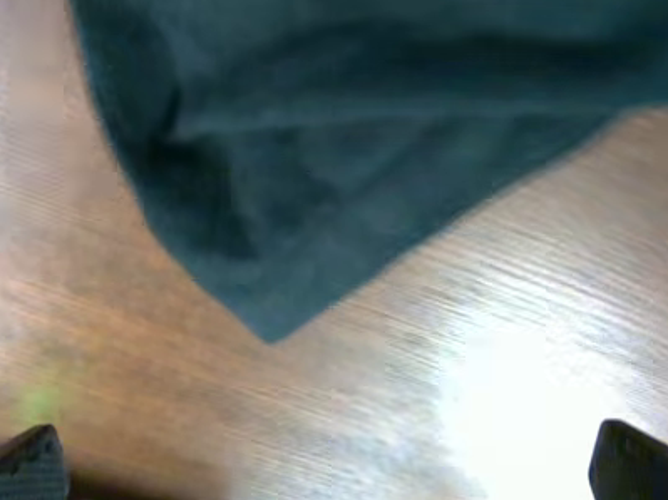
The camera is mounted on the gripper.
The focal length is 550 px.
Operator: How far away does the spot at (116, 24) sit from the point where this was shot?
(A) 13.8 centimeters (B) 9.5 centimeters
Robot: (A) 13.8 centimeters
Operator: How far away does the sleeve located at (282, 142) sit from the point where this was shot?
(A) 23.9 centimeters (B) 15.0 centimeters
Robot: (B) 15.0 centimeters
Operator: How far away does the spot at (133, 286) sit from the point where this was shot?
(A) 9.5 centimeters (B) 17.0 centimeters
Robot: (B) 17.0 centimeters
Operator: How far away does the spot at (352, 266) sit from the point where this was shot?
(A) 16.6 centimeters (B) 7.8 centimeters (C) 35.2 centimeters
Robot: (A) 16.6 centimeters
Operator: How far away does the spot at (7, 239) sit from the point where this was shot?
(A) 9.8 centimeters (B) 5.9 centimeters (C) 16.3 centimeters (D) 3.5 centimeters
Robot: (C) 16.3 centimeters
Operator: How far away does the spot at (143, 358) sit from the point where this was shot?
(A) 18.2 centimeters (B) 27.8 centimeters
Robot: (A) 18.2 centimeters
